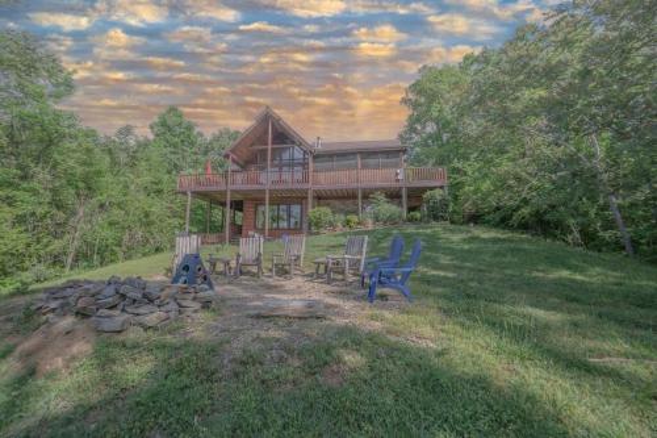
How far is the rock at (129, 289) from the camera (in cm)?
452.7
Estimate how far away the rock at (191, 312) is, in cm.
454.3
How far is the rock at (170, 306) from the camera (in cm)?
448.6
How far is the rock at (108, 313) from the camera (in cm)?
411.7
